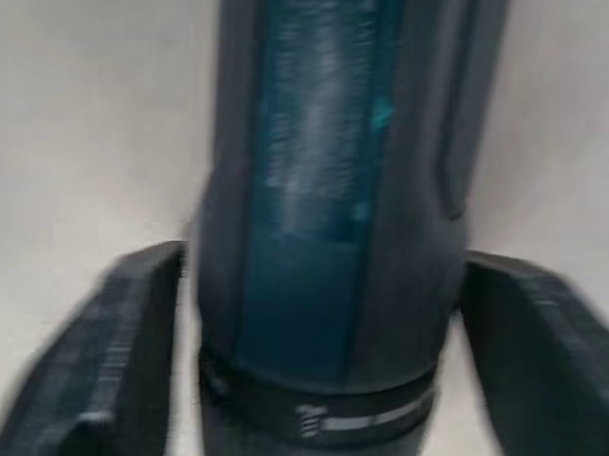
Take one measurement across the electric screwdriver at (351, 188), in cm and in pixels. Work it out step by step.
Real size ≈ 3.6 cm
Opposite edges: (209, 176), (464, 198)
Apparent size = √((464 − 209)² + (198 − 176)²) = 256 px
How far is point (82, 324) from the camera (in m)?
0.071
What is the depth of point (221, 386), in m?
0.082
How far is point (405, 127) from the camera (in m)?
0.064
